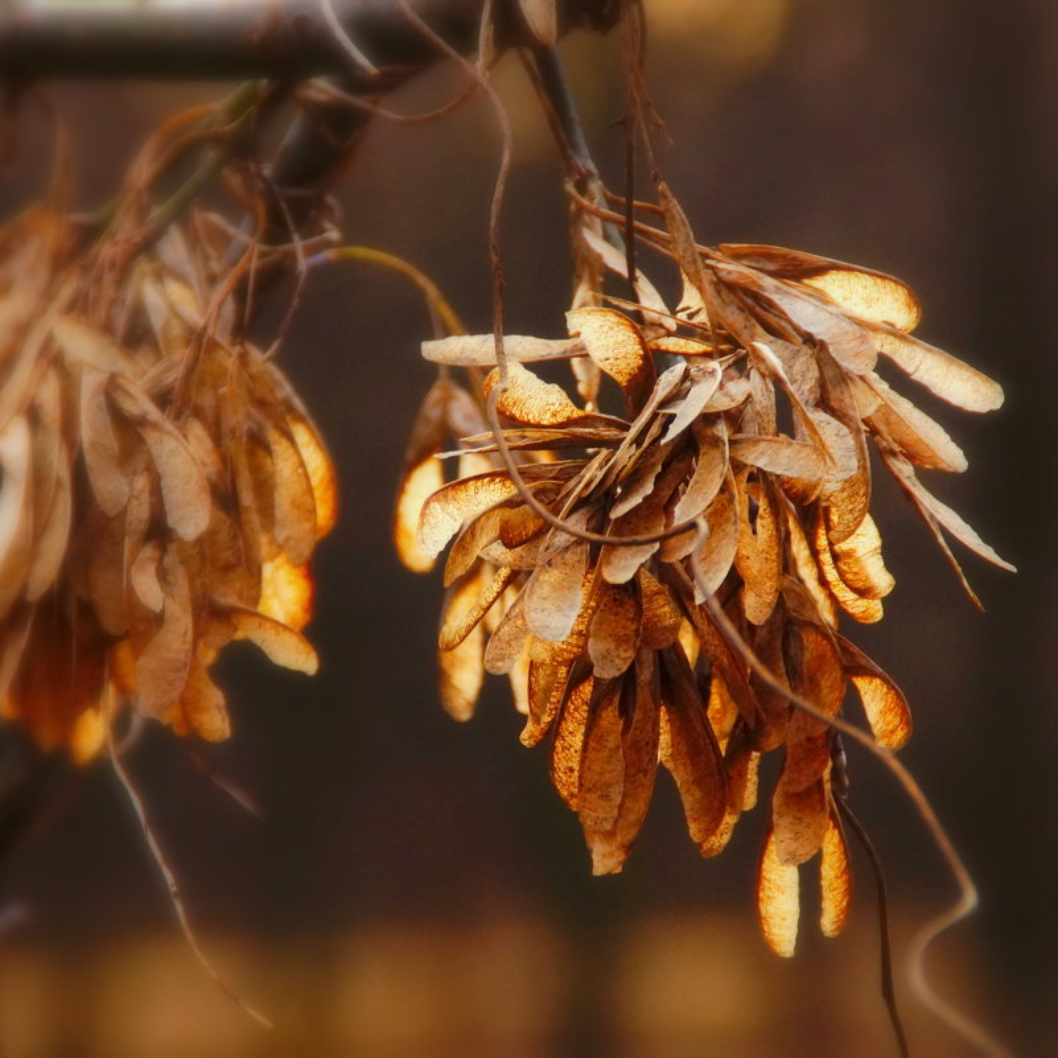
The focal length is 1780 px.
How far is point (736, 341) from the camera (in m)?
0.37
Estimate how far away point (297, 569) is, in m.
0.41
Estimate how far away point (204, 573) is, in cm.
38.8
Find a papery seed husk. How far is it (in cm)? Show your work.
Position in the image: (601, 766)
Endpoints: (597, 832), (608, 694)
Span in pixels = √((608 − 597)² + (832 − 694)²) = 138 px
Real span ≈ 2.8 cm
Depth = focal length × real span ÷ span in pixels = 1780 × 2.8 ÷ 138 = 36.1 cm
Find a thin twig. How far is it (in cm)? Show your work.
Position in the image: (176, 889)
Endpoints: (110, 744), (263, 1026)
Span in pixels = √((263 − 110)² + (1026 − 744)²) = 321 px
Real span ≈ 7.1 cm
Depth = focal length × real span ÷ span in pixels = 1780 × 7.1 ÷ 321 = 39.4 cm
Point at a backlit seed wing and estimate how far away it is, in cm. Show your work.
Position in the image: (778, 901)
Endpoints: (769, 834), (783, 956)
Span in pixels = √((783 − 769)² + (956 − 834)²) = 123 px
Real span ≈ 2.7 cm
Depth = focal length × real span ÷ span in pixels = 1780 × 2.7 ÷ 123 = 39.1 cm
